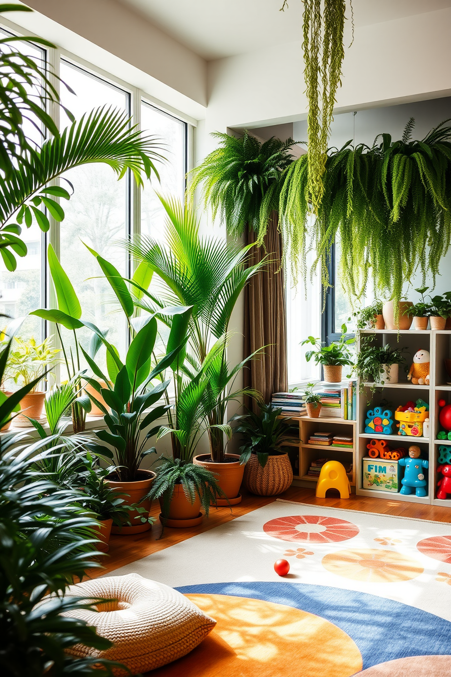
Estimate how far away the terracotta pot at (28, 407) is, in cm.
296.1
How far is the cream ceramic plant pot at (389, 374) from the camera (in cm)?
381.8
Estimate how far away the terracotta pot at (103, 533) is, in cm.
285.5
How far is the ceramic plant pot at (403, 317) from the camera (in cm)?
379.9
